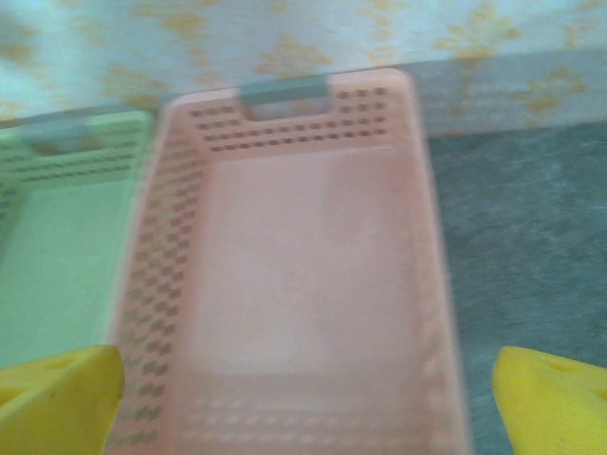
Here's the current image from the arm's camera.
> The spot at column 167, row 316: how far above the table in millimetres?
30 mm
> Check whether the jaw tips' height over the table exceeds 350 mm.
No
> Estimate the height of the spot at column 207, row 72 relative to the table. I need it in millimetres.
102 mm
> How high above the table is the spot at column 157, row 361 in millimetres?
32 mm
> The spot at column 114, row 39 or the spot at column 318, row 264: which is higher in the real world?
The spot at column 114, row 39
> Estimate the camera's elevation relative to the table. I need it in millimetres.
299 mm
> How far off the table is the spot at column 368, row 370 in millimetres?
0 mm
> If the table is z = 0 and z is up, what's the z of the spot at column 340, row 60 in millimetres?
95 mm
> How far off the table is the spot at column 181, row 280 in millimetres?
18 mm
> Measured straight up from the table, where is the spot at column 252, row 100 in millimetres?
74 mm
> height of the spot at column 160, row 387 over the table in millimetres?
23 mm
